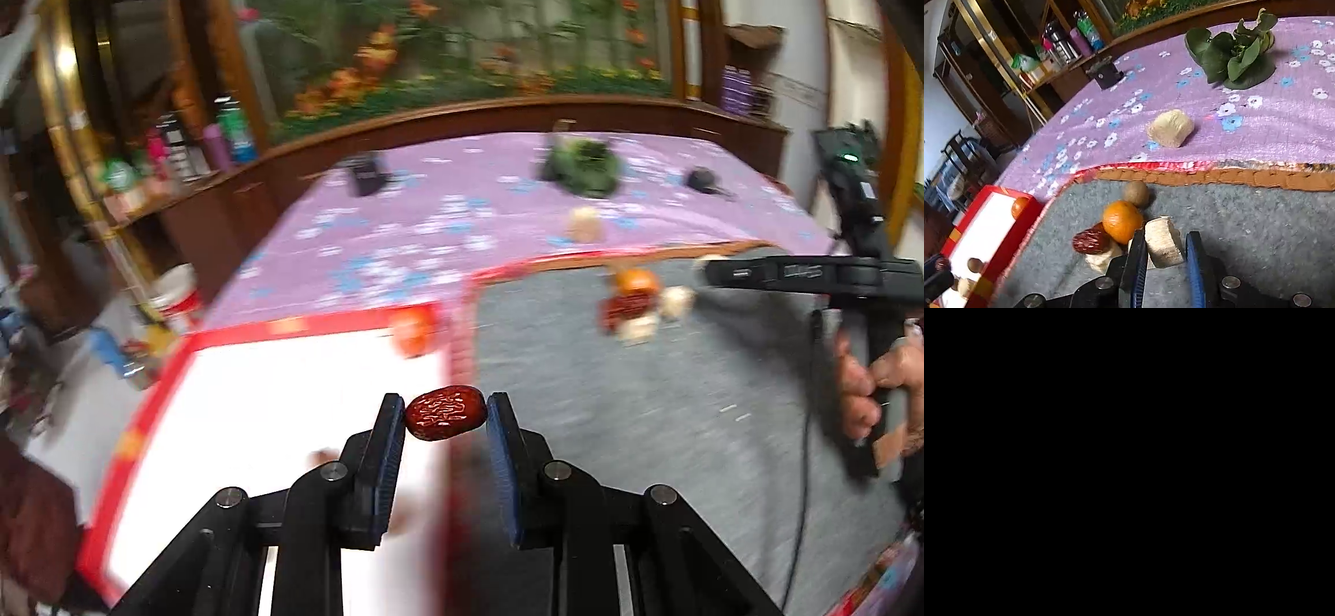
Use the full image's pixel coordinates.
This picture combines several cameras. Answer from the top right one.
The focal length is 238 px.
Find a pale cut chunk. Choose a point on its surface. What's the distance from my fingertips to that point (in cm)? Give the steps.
Where the fingertips would meet: pixel (1166, 241), depth ~ 12.9 cm
Pale cut chunk: pixel (1163, 246), depth ~ 10.9 cm
Forward = object depth - fingertip depth = 10.9 - 12.9 = -2.0 cm
Right of the fingertips ~ -0.2 cm
Down from the fingertips ~ -0.3 cm
Distance = sqrt(forward**2 + right**2 + down**2) = sqrt((-2.0)**2 + (-0.2)**2 + (-0.3)**2) = 2.0 cm
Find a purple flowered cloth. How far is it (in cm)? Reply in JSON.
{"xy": [1294, 112], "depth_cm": 20.5}
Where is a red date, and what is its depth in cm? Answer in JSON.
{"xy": [1090, 243], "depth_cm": 16.1}
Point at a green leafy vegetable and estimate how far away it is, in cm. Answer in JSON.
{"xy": [1231, 53], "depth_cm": 28.9}
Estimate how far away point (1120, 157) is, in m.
0.278
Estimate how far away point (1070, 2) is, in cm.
126.9
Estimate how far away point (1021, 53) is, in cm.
170.7
